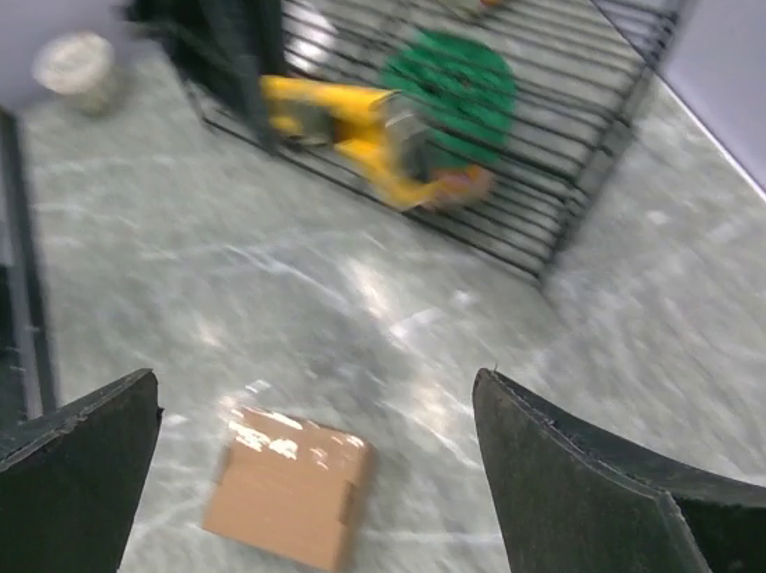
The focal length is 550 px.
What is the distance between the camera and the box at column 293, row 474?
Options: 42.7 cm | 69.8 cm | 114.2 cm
42.7 cm
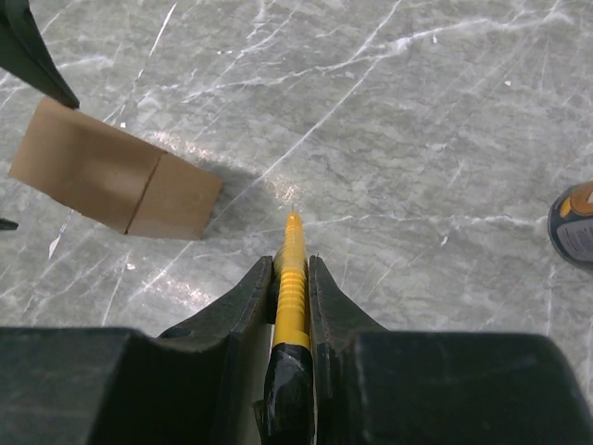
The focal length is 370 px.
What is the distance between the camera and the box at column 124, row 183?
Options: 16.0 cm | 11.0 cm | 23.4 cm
23.4 cm
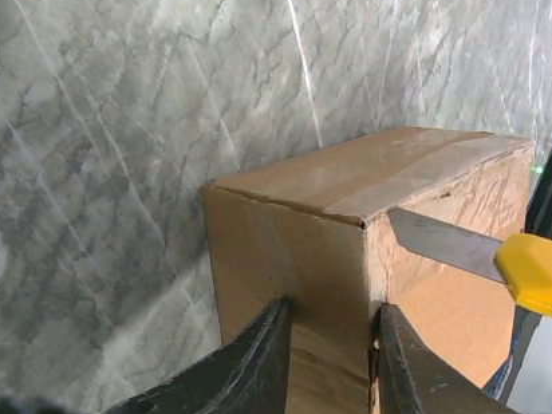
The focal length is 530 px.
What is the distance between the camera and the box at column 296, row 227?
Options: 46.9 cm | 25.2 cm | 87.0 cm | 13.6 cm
13.6 cm
